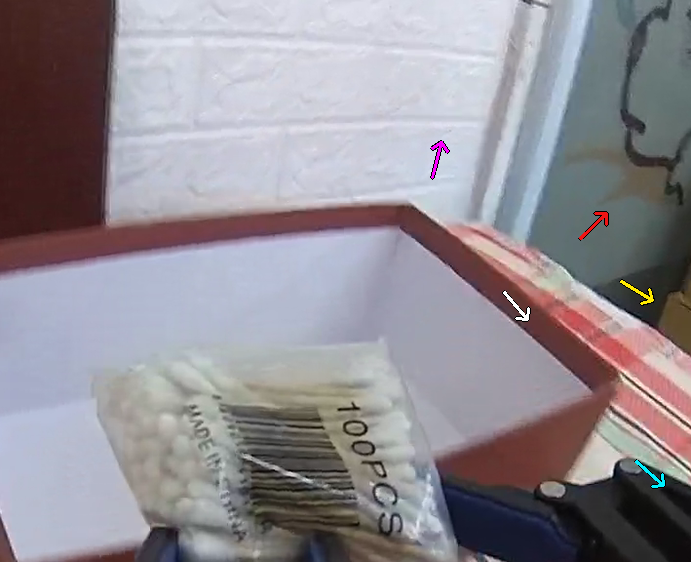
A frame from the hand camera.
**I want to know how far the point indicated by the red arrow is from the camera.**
105.0 cm.

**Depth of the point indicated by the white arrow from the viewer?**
36.6 cm.

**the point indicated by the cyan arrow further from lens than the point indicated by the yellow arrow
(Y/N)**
N.

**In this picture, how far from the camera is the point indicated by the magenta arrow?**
74.2 cm.

